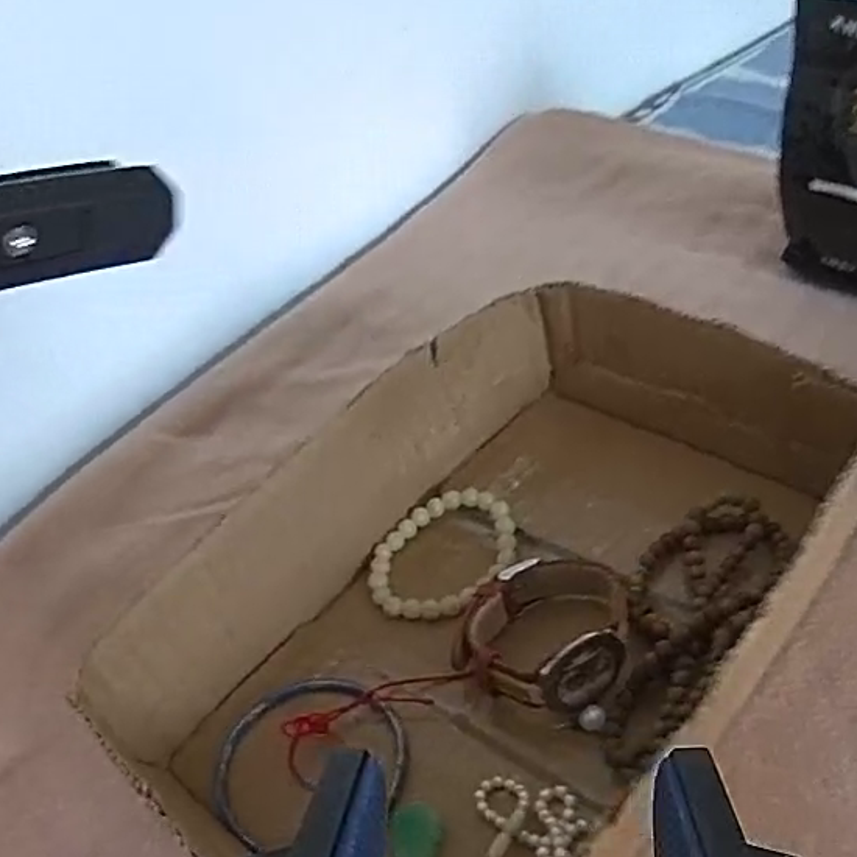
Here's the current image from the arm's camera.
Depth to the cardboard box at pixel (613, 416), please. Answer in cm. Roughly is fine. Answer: about 42 centimetres
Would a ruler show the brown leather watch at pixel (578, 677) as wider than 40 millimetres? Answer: yes
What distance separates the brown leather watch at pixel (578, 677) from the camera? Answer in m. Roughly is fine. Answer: about 0.31 metres
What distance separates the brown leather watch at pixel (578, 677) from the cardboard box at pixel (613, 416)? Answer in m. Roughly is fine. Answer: about 0.15 metres
